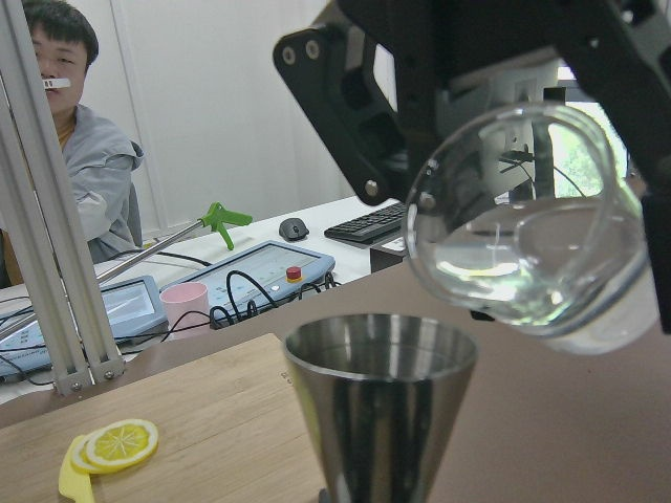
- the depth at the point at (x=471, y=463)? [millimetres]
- Around 397 millimetres.
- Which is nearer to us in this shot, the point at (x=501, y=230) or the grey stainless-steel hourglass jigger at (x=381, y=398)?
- The grey stainless-steel hourglass jigger at (x=381, y=398).
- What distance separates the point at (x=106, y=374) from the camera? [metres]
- Around 0.529 metres.
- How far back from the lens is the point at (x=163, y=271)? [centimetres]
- Around 106.9 centimetres.
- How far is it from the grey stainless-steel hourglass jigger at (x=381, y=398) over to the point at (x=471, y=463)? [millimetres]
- Around 334 millimetres.
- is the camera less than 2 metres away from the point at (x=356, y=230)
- Yes.
